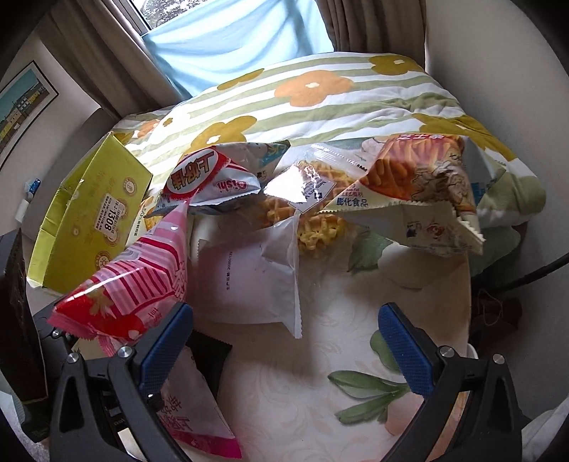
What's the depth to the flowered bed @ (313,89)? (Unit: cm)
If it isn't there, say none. 62.0 cm
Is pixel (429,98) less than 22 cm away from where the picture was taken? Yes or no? no
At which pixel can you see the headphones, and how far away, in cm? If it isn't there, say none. none
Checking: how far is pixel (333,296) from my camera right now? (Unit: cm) 15.7 cm
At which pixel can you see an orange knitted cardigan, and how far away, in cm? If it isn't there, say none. none
